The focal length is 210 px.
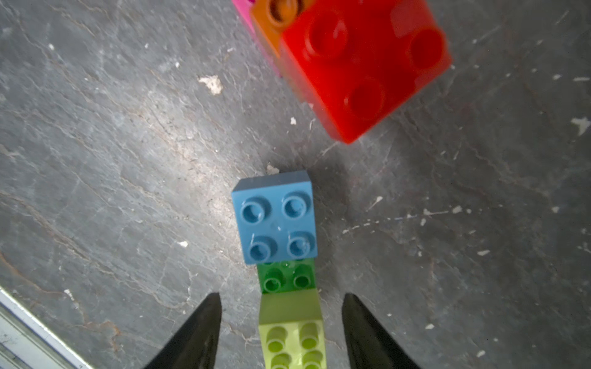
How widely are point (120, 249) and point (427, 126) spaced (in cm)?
19.5

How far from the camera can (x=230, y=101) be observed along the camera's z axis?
0.108m

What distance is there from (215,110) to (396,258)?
0.454 ft

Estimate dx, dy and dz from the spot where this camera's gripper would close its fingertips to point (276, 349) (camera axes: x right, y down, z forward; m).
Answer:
(-0.004, 0.024, 0.005)

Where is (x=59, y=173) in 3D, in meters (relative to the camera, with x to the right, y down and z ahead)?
(-0.129, -0.006, 0.119)

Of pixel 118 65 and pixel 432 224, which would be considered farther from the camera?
pixel 432 224

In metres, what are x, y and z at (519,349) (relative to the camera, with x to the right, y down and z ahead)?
(0.177, 0.115, 0.156)

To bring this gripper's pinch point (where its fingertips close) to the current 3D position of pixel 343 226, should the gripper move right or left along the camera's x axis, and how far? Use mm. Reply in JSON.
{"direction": "right", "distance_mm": 36}

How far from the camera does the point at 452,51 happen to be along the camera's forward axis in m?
0.102

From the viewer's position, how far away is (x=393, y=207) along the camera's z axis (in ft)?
0.407

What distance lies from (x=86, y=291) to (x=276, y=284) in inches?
5.26

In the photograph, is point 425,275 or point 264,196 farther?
point 425,275

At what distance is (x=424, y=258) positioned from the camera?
13.4cm

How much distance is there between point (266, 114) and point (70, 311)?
0.617ft

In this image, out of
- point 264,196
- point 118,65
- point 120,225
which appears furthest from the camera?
point 120,225

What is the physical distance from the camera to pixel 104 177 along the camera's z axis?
11.9 cm

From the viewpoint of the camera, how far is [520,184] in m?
0.120

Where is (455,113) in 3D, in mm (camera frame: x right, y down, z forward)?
(91, -35, 110)

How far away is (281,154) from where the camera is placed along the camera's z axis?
0.115m

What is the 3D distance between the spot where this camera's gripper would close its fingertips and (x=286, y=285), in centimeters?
2.0

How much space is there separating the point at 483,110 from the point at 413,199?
0.055 meters

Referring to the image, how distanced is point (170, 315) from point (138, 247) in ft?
0.172

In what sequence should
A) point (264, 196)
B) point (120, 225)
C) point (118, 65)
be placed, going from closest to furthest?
1. point (264, 196)
2. point (118, 65)
3. point (120, 225)

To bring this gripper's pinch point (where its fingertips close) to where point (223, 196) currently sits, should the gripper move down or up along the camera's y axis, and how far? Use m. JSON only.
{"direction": "up", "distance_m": 0.044}

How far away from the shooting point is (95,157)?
0.116 meters

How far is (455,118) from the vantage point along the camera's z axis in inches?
4.34
